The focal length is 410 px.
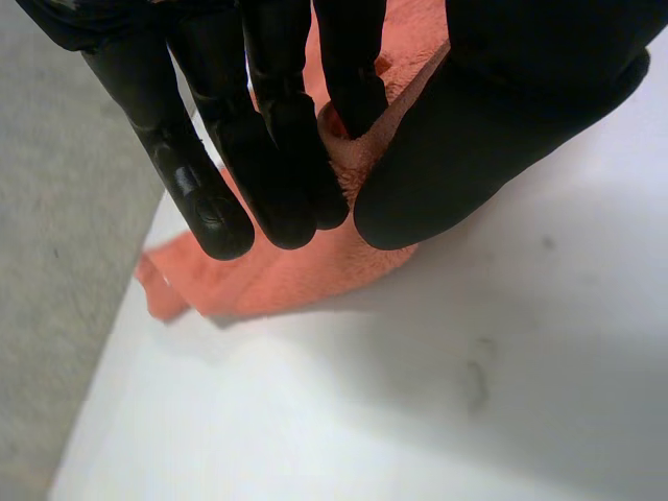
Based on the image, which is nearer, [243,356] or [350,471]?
[350,471]

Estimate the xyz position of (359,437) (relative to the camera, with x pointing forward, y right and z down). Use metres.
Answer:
(0.168, 0.010, 0.076)

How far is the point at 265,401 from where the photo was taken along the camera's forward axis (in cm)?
23.0

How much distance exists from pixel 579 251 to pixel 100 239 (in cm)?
61.6

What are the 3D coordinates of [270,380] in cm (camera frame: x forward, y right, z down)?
(23.3, -3.7, 7.2)

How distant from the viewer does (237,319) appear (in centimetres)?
29.1

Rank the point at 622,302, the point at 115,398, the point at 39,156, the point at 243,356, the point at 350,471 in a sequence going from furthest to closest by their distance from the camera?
the point at 39,156 → the point at 115,398 → the point at 243,356 → the point at 350,471 → the point at 622,302

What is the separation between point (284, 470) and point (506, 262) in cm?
14.2

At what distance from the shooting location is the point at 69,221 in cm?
56.1

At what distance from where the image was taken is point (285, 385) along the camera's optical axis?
0.726ft

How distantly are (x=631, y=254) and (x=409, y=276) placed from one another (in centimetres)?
8.3

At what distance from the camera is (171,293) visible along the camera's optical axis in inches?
14.15

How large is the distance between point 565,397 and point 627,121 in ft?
0.30

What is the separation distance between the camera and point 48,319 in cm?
53.4

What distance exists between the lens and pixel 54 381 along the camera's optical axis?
1.740 feet

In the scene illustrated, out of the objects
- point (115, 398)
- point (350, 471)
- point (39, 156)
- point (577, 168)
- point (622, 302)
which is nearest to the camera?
point (622, 302)

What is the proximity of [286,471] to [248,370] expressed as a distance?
7.4 cm

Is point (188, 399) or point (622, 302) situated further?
point (188, 399)

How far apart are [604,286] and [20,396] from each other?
24.90 inches

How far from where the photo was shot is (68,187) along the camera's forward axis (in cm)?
56.5

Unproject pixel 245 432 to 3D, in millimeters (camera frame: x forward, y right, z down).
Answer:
(234, -51, 102)

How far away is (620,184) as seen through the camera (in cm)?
12.7
